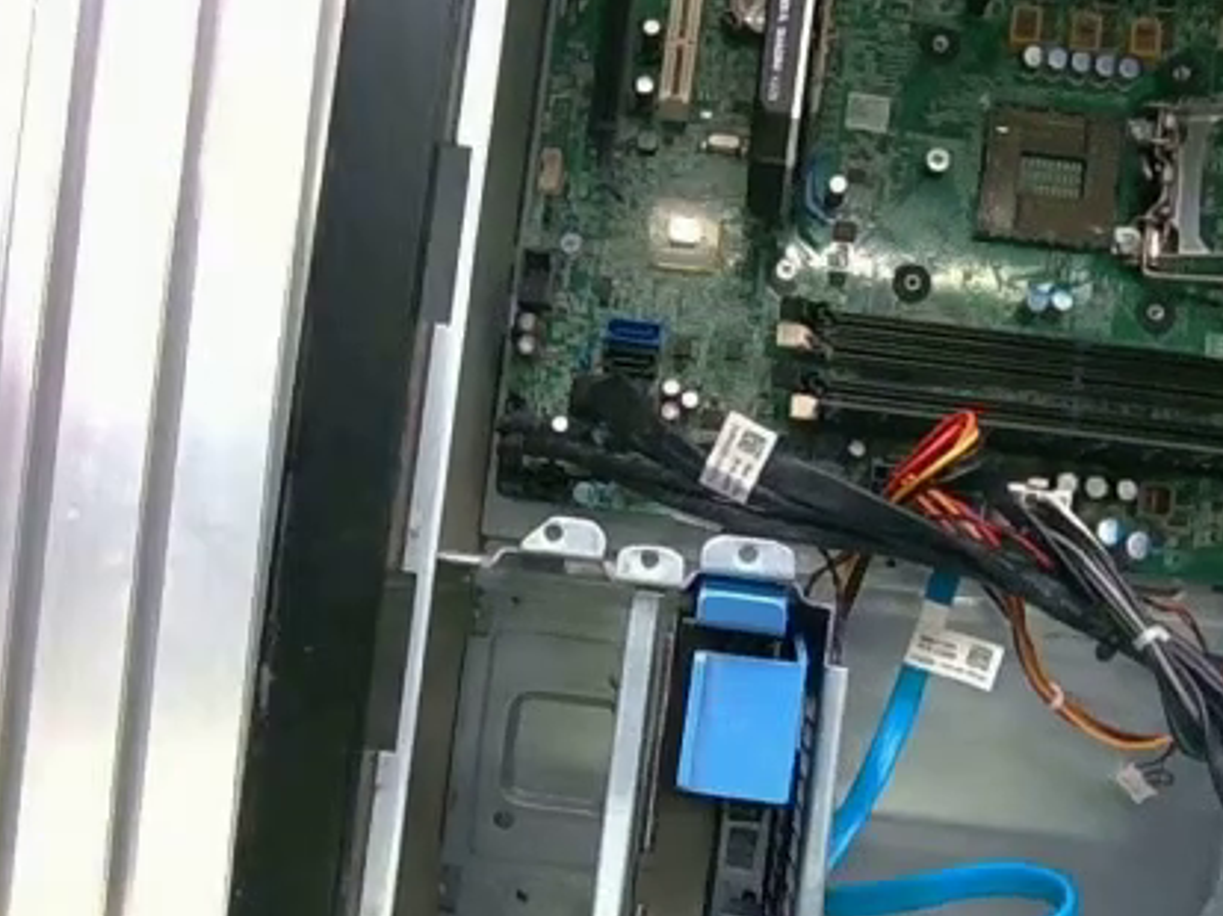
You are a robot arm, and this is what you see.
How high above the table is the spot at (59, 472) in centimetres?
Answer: 0.0 cm.
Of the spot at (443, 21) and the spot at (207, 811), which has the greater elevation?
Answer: The spot at (443, 21).
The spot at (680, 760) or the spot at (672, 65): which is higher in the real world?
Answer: The spot at (680, 760).
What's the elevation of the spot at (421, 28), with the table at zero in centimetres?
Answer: 17.3 cm.
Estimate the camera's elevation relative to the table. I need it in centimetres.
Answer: 37.4 cm.
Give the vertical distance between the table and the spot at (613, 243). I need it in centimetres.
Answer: 1.5 cm.
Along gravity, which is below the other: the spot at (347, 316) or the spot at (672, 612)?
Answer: The spot at (672, 612).
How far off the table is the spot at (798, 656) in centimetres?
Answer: 15.0 cm.
